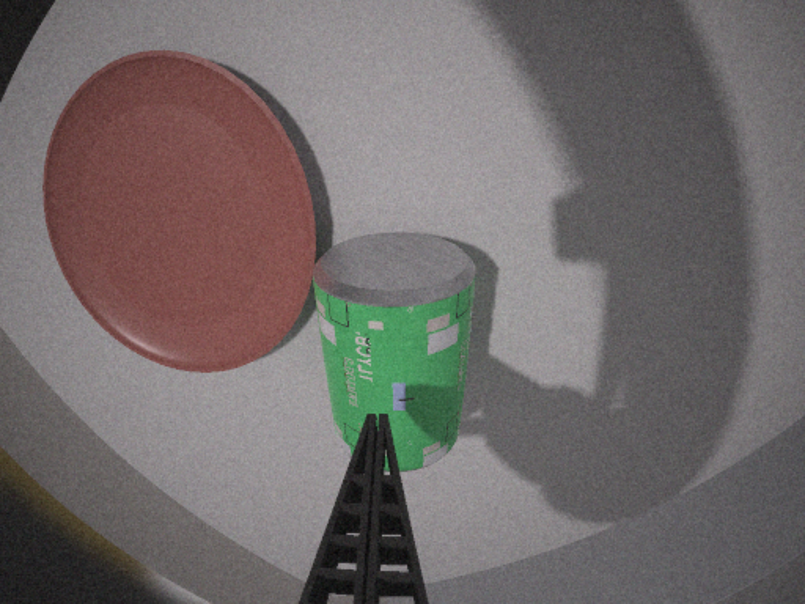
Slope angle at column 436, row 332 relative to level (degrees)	31 deg
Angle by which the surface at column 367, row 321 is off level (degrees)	13 deg
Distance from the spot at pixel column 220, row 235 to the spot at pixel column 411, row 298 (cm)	13 centimetres
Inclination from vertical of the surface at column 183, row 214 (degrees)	90 deg
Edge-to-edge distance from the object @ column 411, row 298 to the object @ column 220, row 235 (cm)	1 centimetre
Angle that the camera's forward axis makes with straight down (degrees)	29 deg
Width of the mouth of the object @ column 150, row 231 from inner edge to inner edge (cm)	20 centimetres
